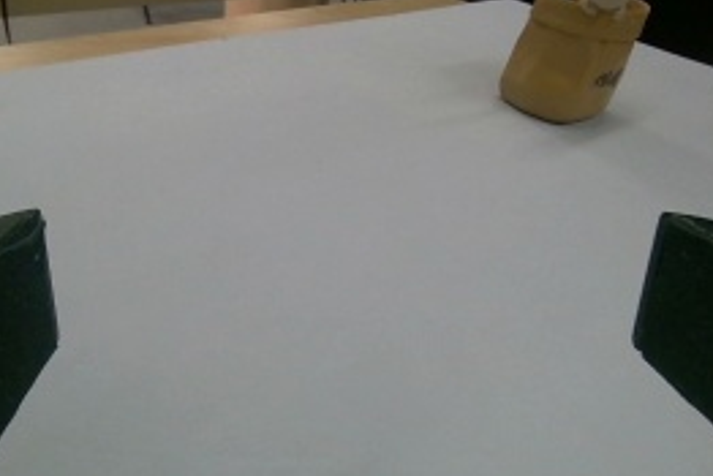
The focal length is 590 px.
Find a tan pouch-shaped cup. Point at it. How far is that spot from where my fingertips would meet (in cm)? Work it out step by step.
Where the fingertips would meet: at (333, 262), depth ≈ 11.4 cm
Tan pouch-shaped cup: at (572, 47), depth ≈ 38.0 cm
Ahead = object depth − fingertip depth = 38.0 − 11.4 = 26.6 cm
Right of the fingertips ≈ 17.8 cm
Down from the fingertips ≈ -12.1 cm
Straight-line distance = √(ahead² + right² + down²) = √(26.6² + 17.8² + (-12.1)²) = 34.2 cm
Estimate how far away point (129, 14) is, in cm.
255.0
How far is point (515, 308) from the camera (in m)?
0.246
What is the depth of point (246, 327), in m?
0.221
